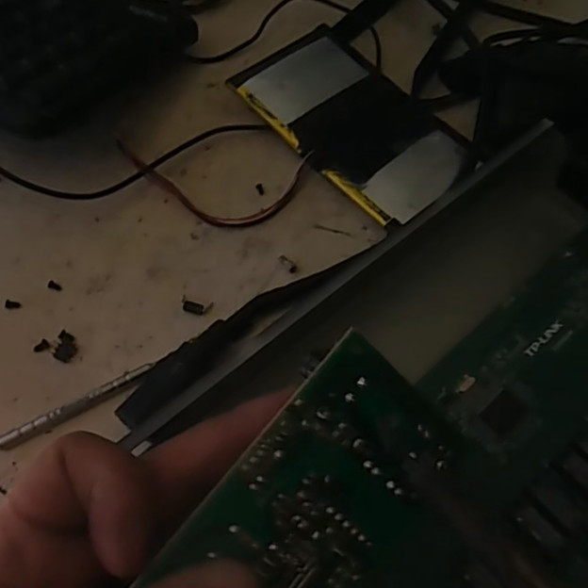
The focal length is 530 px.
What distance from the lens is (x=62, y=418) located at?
0.234 metres

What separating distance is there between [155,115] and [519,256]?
22.6 cm

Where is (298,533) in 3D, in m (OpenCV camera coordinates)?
(0.001, 0.062, 0.137)

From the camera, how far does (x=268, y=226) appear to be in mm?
292

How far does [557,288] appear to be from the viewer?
0.885 feet

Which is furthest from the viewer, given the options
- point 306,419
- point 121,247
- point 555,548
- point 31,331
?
point 121,247

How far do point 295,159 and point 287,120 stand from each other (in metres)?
0.024

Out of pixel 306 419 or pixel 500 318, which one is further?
pixel 500 318

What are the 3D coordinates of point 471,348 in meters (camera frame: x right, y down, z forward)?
(0.084, 0.026, 0.252)

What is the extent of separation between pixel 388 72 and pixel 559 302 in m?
0.183

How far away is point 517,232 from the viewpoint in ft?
0.960

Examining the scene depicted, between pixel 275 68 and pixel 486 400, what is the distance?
0.226 metres

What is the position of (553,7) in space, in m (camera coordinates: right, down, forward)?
(0.192, -0.212, 0.392)

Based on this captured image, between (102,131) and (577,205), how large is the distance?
0.275 meters

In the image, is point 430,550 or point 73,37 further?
point 73,37

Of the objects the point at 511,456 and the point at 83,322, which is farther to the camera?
the point at 83,322

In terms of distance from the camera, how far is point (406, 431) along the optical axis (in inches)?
5.70

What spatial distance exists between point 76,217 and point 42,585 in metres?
0.206

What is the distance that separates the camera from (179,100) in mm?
331

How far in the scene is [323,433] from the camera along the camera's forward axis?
0.450ft

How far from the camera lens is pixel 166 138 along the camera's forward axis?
1.026 ft

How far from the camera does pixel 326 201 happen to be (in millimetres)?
300

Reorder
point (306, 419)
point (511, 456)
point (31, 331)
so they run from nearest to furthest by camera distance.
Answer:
1. point (306, 419)
2. point (511, 456)
3. point (31, 331)
